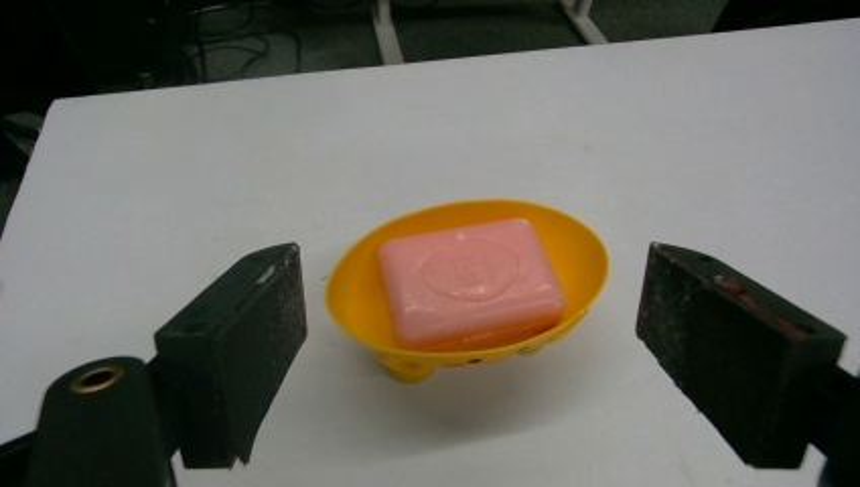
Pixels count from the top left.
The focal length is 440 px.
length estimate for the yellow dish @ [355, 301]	13 centimeters.
